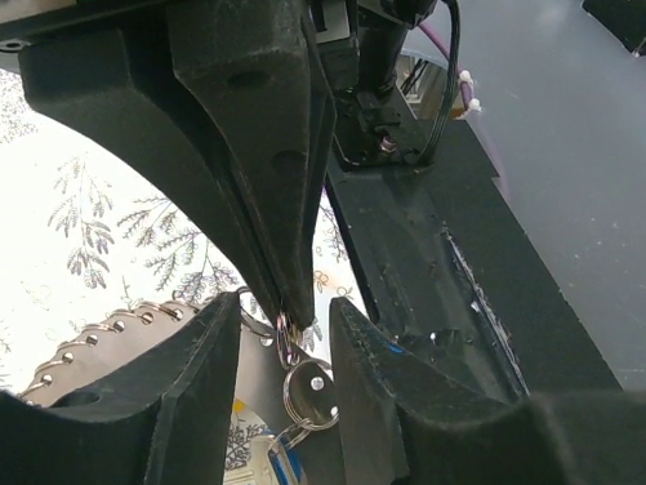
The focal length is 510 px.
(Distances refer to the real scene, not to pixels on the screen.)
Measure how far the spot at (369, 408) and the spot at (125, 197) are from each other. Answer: roughly 26.4 centimeters
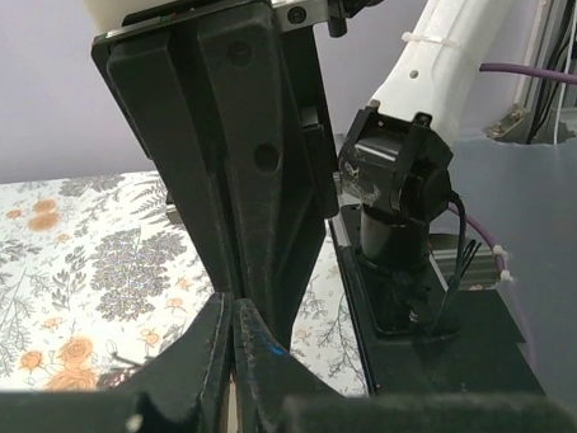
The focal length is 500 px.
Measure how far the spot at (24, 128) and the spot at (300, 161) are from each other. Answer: roughly 62.3 centimeters
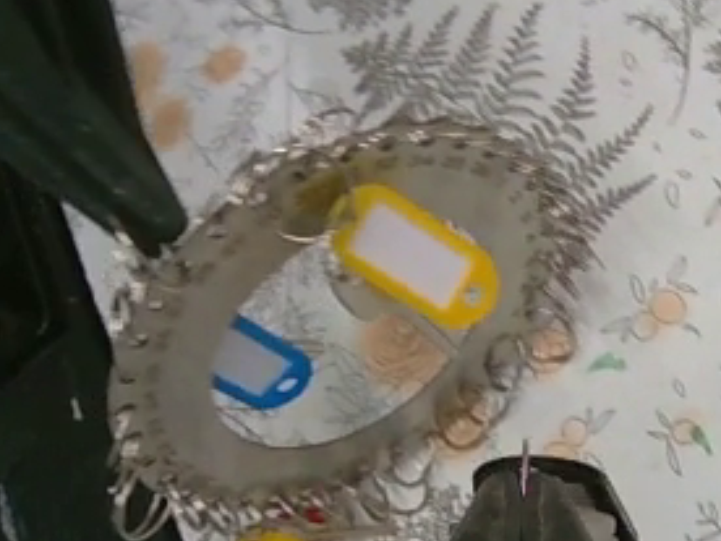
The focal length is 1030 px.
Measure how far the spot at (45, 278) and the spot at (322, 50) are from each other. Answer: roughly 16.0 centimeters
